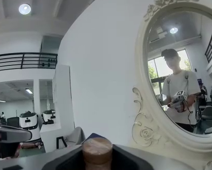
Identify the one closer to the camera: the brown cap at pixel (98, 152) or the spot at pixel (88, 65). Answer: the brown cap at pixel (98, 152)
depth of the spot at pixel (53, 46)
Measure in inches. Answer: 136.4 in
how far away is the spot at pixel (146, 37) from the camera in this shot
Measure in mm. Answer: 354 mm
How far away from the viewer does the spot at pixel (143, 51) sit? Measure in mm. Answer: 362 mm
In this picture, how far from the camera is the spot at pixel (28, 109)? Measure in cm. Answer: 270.9 cm
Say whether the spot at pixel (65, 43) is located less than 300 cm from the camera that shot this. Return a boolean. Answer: true
